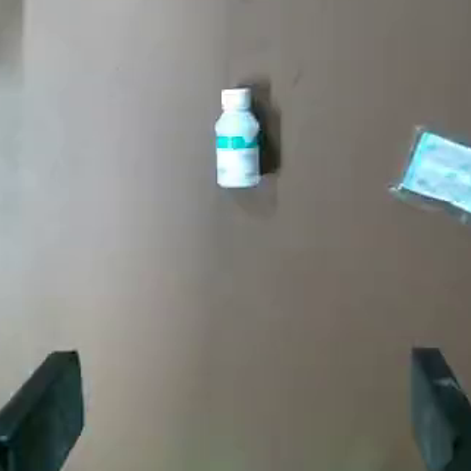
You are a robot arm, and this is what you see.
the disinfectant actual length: 101 millimeters
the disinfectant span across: 42 millimeters
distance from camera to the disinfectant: 579 millimeters
